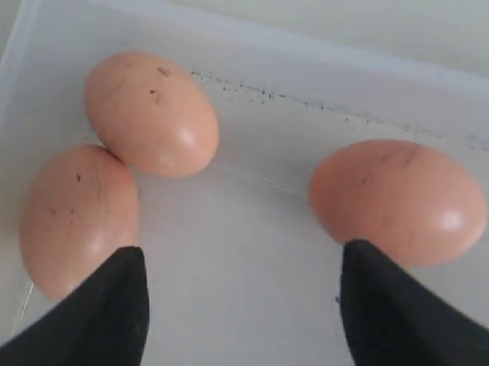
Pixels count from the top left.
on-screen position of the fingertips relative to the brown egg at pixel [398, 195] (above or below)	below
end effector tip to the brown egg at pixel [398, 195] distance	0.062 m
